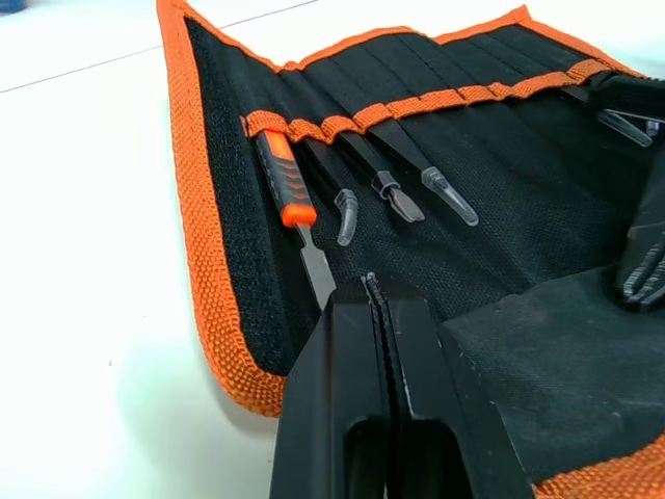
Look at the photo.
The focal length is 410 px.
Q1. Which has more distance from the camera: the orange-handled driver at pixel (286, 182) or point (165, 337)?
A1. the orange-handled driver at pixel (286, 182)

Q2. Tell me the distance from the viewpoint to point (293, 54). (in cm)
A2. around 22.0 cm

Q3. Hey, which is nearer the camera, point (522, 76) or point (178, 367)?
A3. point (178, 367)

Q4. How far back from the lens is point (510, 29)? (in cm)
A4. around 21.9 cm

Q5. Which lies at a shorter distance from the camera: point (396, 347) or point (161, 18)?
A5. point (396, 347)

Q6. What distance separates the orange-handled driver at pixel (286, 182) from point (510, 29)? (in cm)
A6. around 17.3 cm

Q7. What is the direct line distance between point (165, 337) and point (293, 54)? (in cm)
A7. around 17.2 cm

